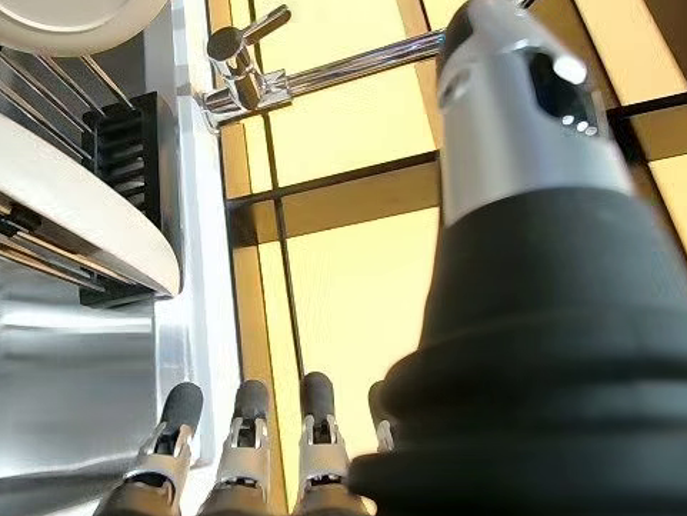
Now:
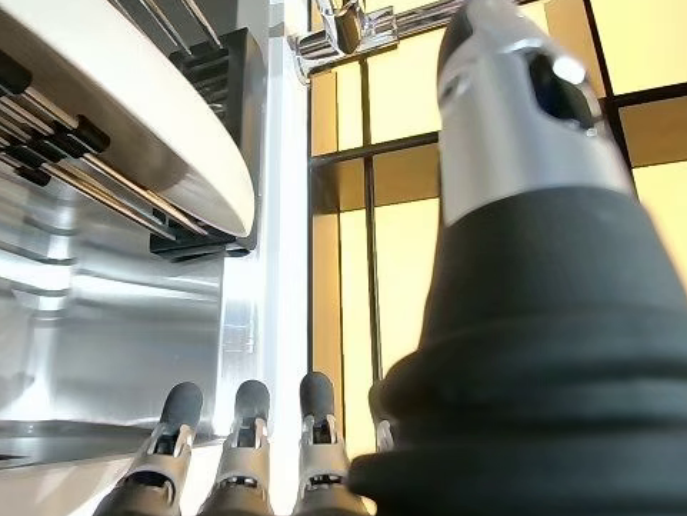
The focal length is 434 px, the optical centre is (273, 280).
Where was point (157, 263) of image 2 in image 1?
[88, 312]
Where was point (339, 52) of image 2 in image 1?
[242, 108]
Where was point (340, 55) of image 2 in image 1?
[243, 110]
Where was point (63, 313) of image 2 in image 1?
out of view
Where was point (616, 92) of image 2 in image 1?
hidden
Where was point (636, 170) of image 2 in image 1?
hidden
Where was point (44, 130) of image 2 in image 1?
out of view
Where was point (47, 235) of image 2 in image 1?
out of view
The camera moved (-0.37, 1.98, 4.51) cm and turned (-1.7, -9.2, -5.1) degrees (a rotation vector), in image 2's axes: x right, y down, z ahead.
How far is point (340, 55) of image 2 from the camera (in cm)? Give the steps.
Match in image 1: (243, 110)
Lens distortion: small
Without the rotation = (243, 110) rotated by (1.7, 9.2, 5.1) degrees = (329, 95)
Disparity in y = 95 - 55 = 40 px
Pixels from centre = 95 - 280 = -185 px
Depth = (focal length · move down - pixels from centre · move ahead) / disparity = (434 · 1.98 - (-185) · 4.51) / 40 = (859.32 - (-834.35)) / 40 = 1693.67 / 40 = 42.3 cm
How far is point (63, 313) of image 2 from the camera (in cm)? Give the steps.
Match in image 1: out of view, so can't triangulate
Depth ≈ 39.7 cm
